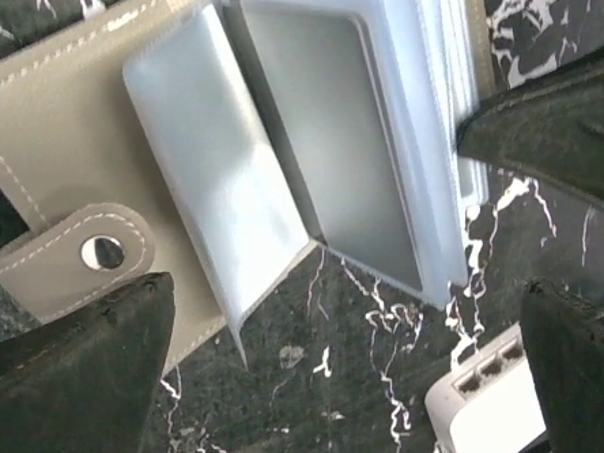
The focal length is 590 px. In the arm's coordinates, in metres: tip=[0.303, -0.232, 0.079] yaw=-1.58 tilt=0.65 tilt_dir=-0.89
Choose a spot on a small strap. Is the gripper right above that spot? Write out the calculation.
Small strap: pixel (57, 268)
Going straight down, the gripper lands at: (264, 209)
Gap right in the image: about -0.062 m
Gap up in the image: about 0.000 m
Image right, in the arm's axes = (cos(yaw), sin(yaw)) = (cos(-1.58), sin(-1.58)) = (-0.009, -1.000)
Image up, in the arm's axes = (-sin(yaw), cos(yaw)) = (1.000, -0.009)
Move = gap right * image right + gap up * image up = -0.062 * (-0.009, -1.000) + 0.000 * (1.000, -0.009) = (0.001, 0.062) m
New position = tip + move = (0.303, -0.232) + (0.001, 0.062) = (0.304, -0.170) m
Length of the move = sqrt(0.001^2 + 0.062^2) = 0.062 m
Lined up (within 0.02 m)? 0.062 >= 0.02, so no
